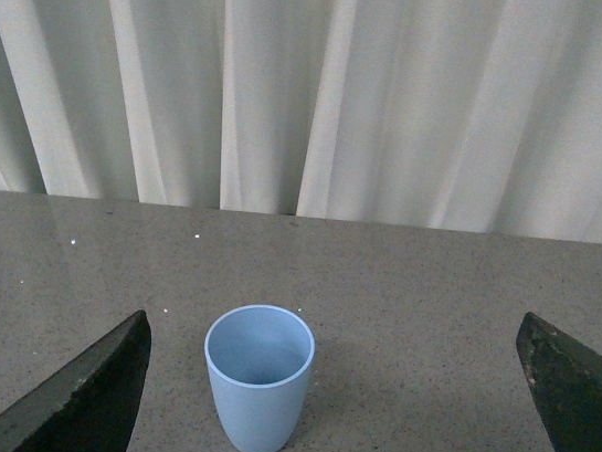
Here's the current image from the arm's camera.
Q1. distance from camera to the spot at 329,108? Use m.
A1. Around 0.563 m

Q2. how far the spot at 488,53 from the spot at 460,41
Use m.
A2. Around 0.037 m

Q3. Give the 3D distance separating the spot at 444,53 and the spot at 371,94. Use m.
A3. Around 0.098 m

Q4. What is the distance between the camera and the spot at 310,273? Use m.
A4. Around 0.560 m

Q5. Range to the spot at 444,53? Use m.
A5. Around 0.543 m

